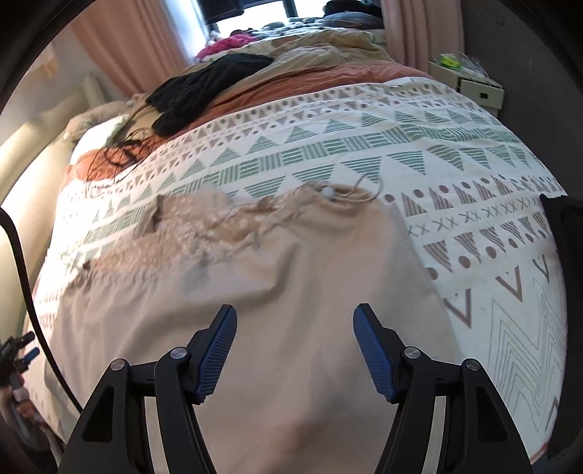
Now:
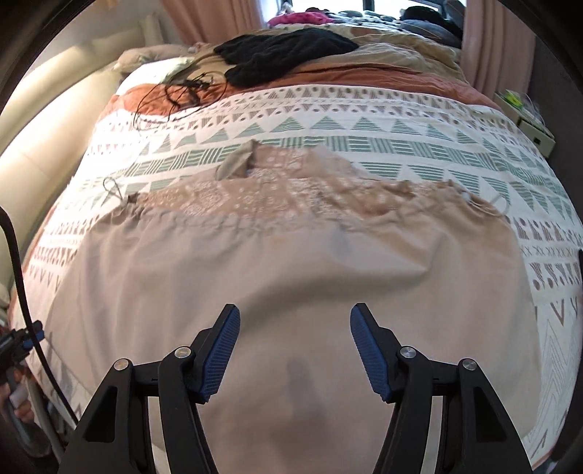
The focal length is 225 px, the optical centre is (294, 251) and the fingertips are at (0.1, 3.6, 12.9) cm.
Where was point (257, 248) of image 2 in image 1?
[152, 294]
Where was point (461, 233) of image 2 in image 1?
[329, 233]
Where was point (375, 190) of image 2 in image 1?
[238, 217]
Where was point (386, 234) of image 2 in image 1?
[242, 258]
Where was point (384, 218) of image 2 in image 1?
[244, 242]
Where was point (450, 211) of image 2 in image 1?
[308, 215]
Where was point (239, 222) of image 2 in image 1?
[145, 273]
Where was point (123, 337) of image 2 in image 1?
[86, 371]
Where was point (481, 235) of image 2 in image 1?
[352, 229]
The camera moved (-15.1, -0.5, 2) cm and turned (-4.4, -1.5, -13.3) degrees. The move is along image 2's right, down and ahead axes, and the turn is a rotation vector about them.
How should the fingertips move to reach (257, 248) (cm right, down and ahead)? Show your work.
In image 1: (152, 294)
Lens distortion: too large to triangulate
Depth by eye ≈ 25.4 cm
Right of the camera = (x - centre x) × depth / focal length = (257 - 294) × 25.4 / 225 = -4.2 cm
Down from the camera = (y - centre y) × depth / focal length = (248 - 251) × 25.4 / 225 = -0.3 cm
From the fingertips = (right, down, depth) - fingertips = (-4.2, -0.3, 25.4) - (0.1, 3.6, 12.9) = (-4.3, -3.9, 12.5) cm
Between the fingers? no
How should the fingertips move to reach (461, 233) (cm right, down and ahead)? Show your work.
In image 1: (329, 233)
Lens distortion: too large to triangulate
Depth by eye ≈ 21.3 cm
Right of the camera ≈ 20.0 cm
Down from the camera ≈ -2.1 cm
From the fingertips = (right, down, depth) - fingertips = (20.0, -2.1, 21.3) - (0.1, 3.6, 12.9) = (19.9, -5.7, 8.4) cm
Between the fingers? no
